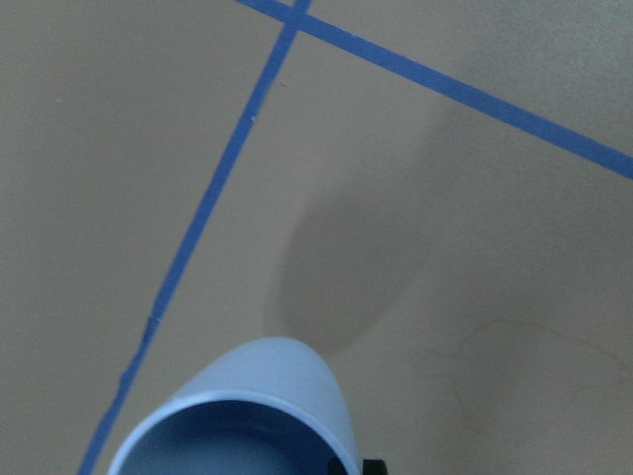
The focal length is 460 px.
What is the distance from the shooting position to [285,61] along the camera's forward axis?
286 mm

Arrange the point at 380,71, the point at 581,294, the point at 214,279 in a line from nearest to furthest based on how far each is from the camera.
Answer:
1. the point at 581,294
2. the point at 380,71
3. the point at 214,279

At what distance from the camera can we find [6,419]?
32.9cm

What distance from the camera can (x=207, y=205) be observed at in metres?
0.30

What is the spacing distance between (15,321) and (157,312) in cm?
11.3

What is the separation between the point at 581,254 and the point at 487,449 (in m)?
0.12

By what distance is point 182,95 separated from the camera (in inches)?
11.65

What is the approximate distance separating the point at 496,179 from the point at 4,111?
33.9 centimetres

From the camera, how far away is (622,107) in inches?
9.66

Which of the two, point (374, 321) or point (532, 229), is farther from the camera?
point (374, 321)

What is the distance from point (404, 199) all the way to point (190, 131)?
14.4 centimetres

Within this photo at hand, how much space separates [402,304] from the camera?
0.904 feet

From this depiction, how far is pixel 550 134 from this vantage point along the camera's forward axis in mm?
254

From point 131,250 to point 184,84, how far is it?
115 mm

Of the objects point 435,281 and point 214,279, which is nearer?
point 435,281

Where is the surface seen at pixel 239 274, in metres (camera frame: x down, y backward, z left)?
(0.025, -0.293, 0.049)

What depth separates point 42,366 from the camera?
1.052ft

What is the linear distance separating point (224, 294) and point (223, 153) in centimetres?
9.1

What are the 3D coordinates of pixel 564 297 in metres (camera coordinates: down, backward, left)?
(0.034, -0.254, -0.138)

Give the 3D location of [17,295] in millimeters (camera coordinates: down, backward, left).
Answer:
(42, -324, 214)

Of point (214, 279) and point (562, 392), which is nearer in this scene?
point (562, 392)

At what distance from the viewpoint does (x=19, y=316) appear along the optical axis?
0.32m

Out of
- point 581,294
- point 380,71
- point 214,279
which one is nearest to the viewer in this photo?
point 581,294
